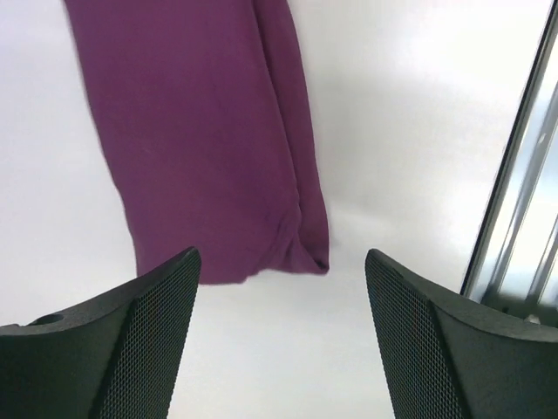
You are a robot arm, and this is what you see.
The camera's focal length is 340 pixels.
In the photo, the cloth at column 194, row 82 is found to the left of the gripper.
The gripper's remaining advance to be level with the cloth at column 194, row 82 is 7.1 inches.
